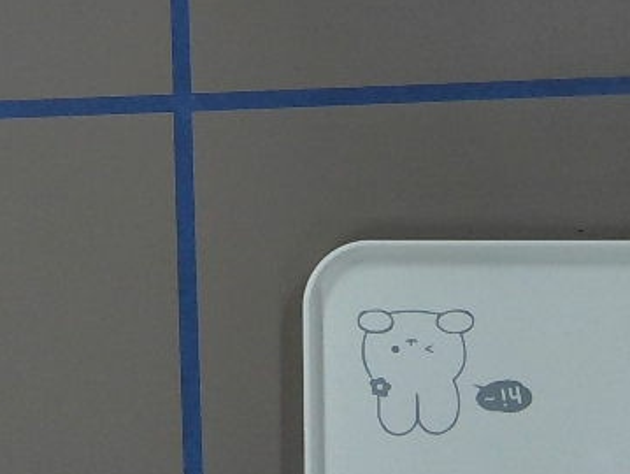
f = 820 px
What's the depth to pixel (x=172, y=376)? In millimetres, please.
421
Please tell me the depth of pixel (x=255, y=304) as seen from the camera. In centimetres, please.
42.8
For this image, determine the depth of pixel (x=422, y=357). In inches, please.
17.0
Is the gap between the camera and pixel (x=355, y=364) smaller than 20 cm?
No.
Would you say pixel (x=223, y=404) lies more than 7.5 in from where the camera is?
Yes.
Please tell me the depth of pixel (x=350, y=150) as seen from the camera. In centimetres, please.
43.9
